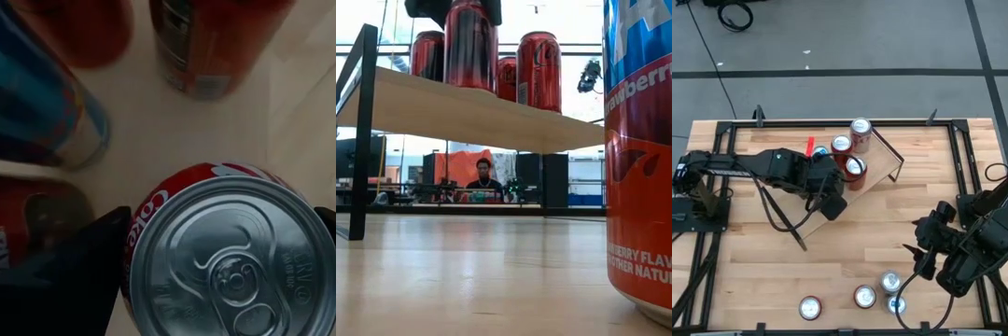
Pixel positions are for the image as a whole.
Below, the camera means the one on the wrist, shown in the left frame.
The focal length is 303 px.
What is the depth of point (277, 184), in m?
0.078
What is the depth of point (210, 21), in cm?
11.3
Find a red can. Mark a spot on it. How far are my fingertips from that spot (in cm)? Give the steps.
Where the fingertips would meet: at (222, 223), depth ≈ 11.0 cm
Red can: at (231, 252), depth ≈ 7.4 cm
Forward = object depth − fingertip depth = 7.4 − 11.0 = -3.6 cm
Right of the fingertips ≈ -0.1 cm
Down from the fingertips ≈ 0.1 cm
Total distance = √(forward² + right² + down²) = √((-3.6)² + (-0.1)² + 0.1²) = 3.6 cm
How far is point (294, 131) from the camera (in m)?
0.352
